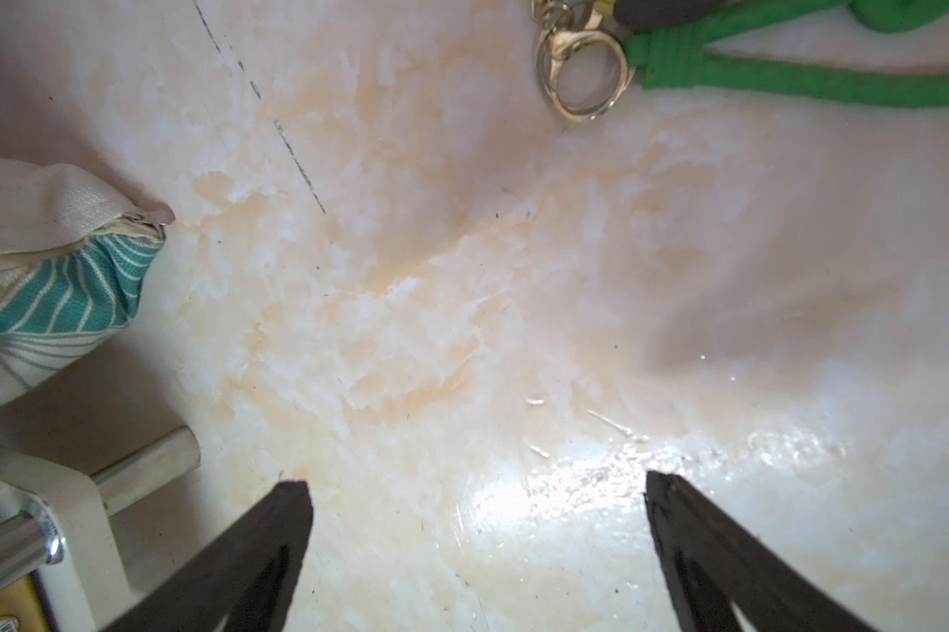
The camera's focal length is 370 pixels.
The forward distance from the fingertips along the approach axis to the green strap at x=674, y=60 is 2 inches.
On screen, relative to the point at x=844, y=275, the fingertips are lower.
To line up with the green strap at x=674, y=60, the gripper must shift right.
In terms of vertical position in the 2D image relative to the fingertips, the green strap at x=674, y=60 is further up.
